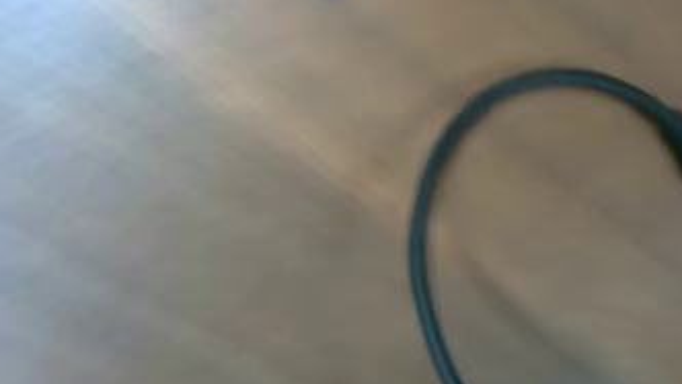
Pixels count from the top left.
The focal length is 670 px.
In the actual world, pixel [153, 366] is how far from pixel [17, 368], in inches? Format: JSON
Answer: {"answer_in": 1.6}
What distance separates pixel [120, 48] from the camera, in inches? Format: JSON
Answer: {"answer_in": 8.9}
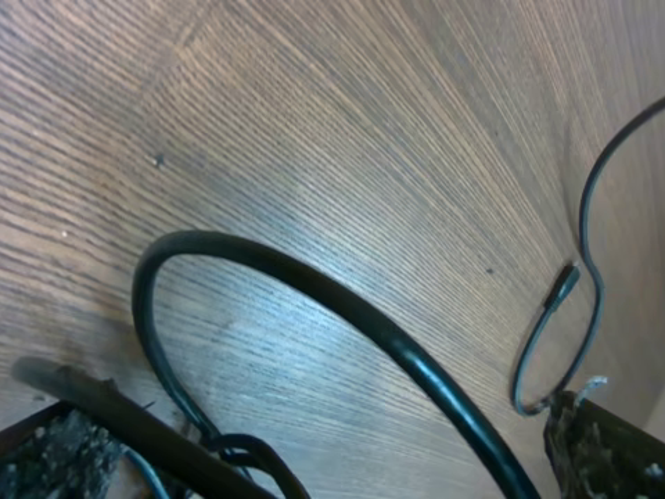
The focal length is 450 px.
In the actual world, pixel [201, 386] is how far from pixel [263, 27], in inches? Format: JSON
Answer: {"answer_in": 5.2}
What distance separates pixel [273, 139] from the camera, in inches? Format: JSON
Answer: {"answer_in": 6.3}
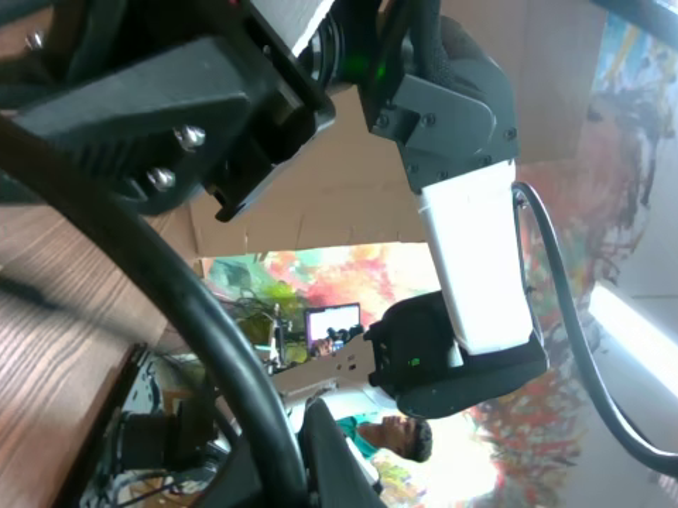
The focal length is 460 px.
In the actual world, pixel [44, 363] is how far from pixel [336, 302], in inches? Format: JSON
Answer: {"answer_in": 91.4}
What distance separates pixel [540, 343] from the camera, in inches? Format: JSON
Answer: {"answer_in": 14.2}
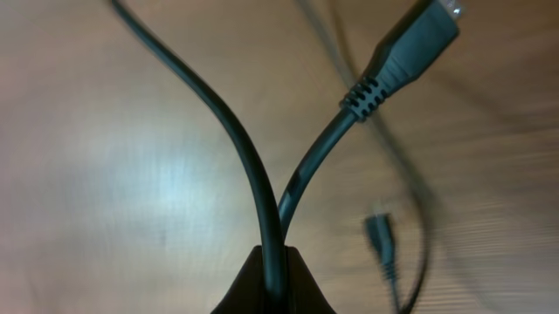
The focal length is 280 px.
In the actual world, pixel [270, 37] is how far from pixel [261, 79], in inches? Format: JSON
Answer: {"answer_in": 1.7}
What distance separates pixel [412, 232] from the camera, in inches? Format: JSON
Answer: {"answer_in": 9.5}
